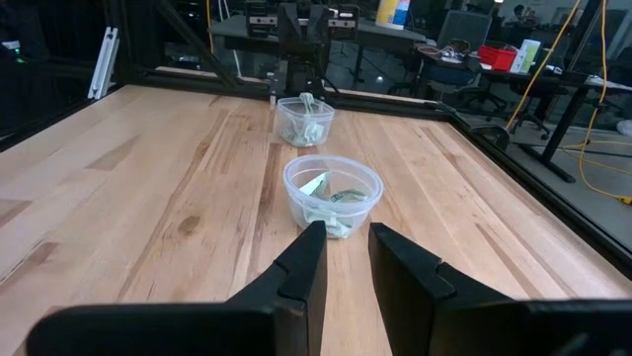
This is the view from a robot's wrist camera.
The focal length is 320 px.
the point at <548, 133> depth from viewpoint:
325.3 centimeters
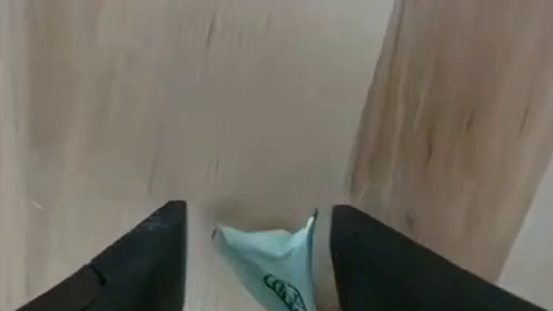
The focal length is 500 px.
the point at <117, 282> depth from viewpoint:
6.8 centimeters
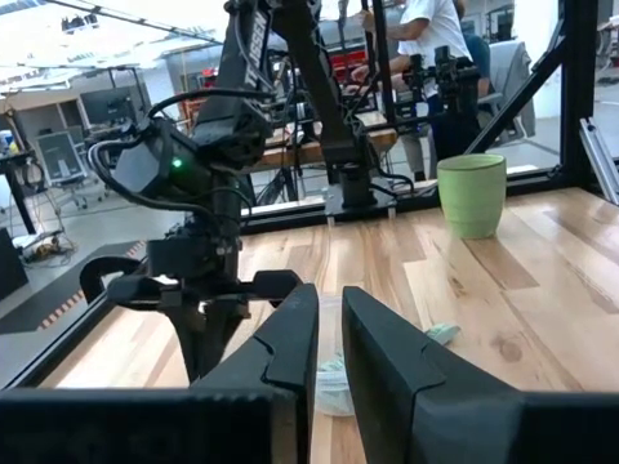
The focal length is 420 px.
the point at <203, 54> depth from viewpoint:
471.2 centimeters
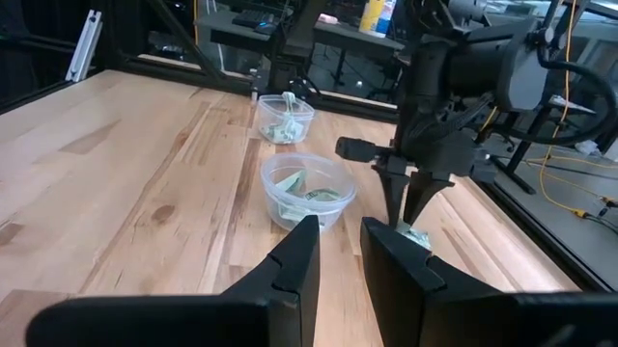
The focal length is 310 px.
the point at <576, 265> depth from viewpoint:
38.4 centimeters
